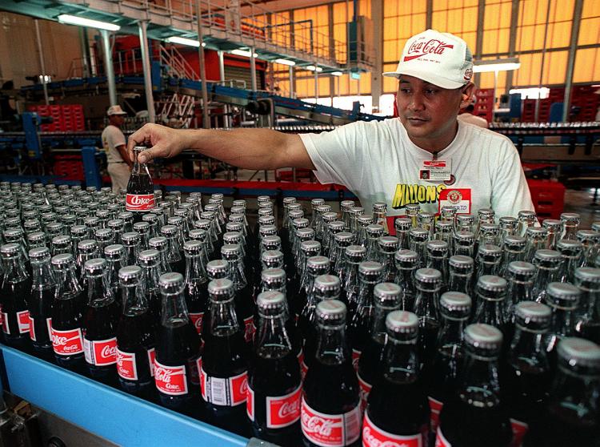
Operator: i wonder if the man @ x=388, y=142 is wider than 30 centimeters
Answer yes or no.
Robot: yes
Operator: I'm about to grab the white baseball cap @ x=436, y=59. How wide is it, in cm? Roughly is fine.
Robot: 17 centimeters
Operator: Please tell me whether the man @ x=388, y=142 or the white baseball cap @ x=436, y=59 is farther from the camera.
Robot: the man
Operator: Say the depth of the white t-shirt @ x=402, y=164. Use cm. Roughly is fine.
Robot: It's about 145 centimeters away.
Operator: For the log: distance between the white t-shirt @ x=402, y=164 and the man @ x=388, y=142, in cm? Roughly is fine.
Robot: 8 centimeters or so.
